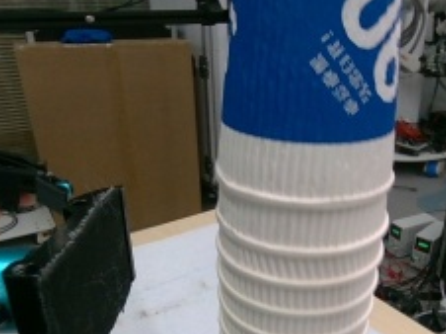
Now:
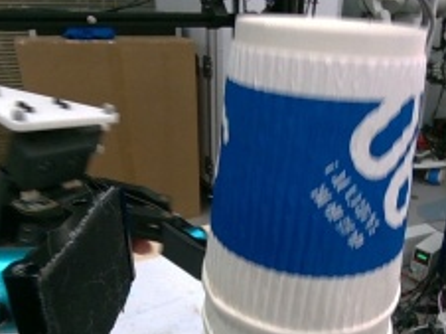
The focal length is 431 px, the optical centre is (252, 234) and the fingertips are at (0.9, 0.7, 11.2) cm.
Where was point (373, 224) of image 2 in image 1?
[366, 93]
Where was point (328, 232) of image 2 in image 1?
[327, 95]
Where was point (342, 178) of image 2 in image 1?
[336, 47]
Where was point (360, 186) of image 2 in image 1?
[352, 55]
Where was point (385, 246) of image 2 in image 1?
[377, 118]
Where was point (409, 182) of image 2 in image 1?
[396, 63]
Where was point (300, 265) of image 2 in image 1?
[304, 132]
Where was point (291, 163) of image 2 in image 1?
[292, 34]
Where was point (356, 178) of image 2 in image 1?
[348, 47]
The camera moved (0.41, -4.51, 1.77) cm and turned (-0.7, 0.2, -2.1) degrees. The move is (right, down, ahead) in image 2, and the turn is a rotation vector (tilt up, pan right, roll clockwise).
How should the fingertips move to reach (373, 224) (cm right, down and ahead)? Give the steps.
Match in image 1: (366, 93)
Lens distortion: small
Without the rotation = (366, 93) rotated by (0.7, -0.2, 2.1) degrees = (370, 92)
Disparity in y = 92 − 224 = -132 px
Pixels from centre = 92 − 234 = -142 px
Depth = (focal length × move down − pixels from centre × move ahead) ÷ disparity = (431 × (-4.51) − (-142) × 1.77) ÷ (-132) = (-1943.81 − (-251.34)) ÷ (-132) = -1692.47 ÷ (-132) = 12.8 cm
Right of the camera = (x − centre x) × depth ÷ focal length = (373 − 252) × 12.8 ÷ 431 = 3.6 cm
Down from the camera = (y − centre y) × depth ÷ focal length = (224 − 234) × 12.8 ÷ 431 = -0.3 cm
Offset = (right, down, depth) − fingertips = (3.6, -0.3, 12.8) − (0.9, 0.7, 11.2) = (2.7, -1.0, 1.6) cm
Between the fingers? no
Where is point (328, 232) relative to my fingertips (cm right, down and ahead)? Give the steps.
Match in image 1: (327, 95)
Lens distortion: small
Without the rotation = (327, 95) rotated by (0.7, -0.2, 2.1) degrees = (331, 92)
Disparity in y = 92 − 232 = -140 px
Pixels from centre = 92 − 234 = -142 px
Depth = (focal length × move down − pixels from centre × move ahead) ÷ disparity = (431 × (-4.51) − (-142) × 1.77) ÷ (-140) = (-1943.81 − (-251.34)) ÷ (-140) = -1692.47 ÷ (-140) = 12.1 cm
Right of the camera = (x − centre x) × depth ÷ focal length = (328 − 252) × 12.1 ÷ 431 = 2.1 cm
Down from the camera = (y − centre y) × depth ÷ focal length = (232 − 234) × 12.1 ÷ 431 = -0.1 cm
Offset = (right, down, depth) − fingertips = (2.1, -0.1, 12.1) − (0.9, 0.7, 11.2) = (1.2, -0.8, 0.9) cm
Between the fingers? maybe
